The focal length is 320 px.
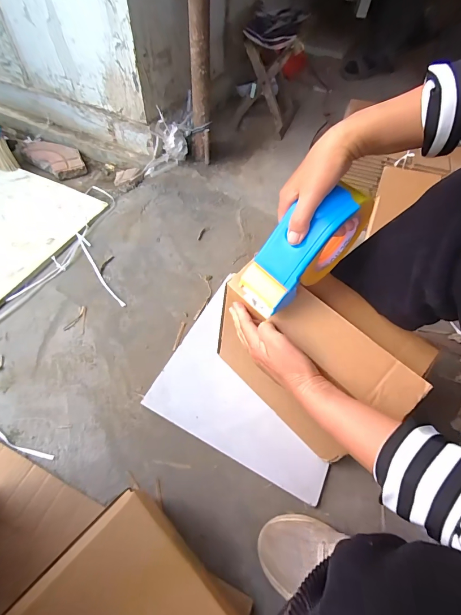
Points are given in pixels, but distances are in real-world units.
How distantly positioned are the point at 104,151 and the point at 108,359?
2.339 feet

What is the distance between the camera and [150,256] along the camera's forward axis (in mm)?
770

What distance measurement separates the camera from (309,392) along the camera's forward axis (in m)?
0.33

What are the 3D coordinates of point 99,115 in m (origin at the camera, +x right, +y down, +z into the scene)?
(-0.391, -0.574, 0.912)

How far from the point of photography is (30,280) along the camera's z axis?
71.5 centimetres

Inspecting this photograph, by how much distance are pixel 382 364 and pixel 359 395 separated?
0.04 metres

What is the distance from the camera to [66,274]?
713 mm

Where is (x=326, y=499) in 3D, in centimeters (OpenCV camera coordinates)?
(15.0, 30.0, 50.9)

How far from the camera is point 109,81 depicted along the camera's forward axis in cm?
80.8

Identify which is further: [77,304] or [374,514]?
[77,304]

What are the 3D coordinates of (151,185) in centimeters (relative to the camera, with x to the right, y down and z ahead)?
(-22.8, -35.0, 88.9)

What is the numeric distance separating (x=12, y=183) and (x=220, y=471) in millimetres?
928

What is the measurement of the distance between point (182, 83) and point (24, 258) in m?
0.68

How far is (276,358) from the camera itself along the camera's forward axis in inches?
13.74

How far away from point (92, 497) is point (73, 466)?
58 mm

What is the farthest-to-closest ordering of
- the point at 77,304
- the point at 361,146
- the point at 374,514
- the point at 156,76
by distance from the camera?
the point at 156,76, the point at 77,304, the point at 374,514, the point at 361,146

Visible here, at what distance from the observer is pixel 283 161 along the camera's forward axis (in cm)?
98.0

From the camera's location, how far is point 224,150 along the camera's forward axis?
1.01 metres

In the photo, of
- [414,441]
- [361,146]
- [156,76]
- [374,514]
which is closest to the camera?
[414,441]

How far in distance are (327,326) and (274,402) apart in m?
0.23

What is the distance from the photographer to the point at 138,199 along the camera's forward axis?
0.86m

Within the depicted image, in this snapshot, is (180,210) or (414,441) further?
(180,210)

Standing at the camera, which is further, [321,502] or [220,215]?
[220,215]
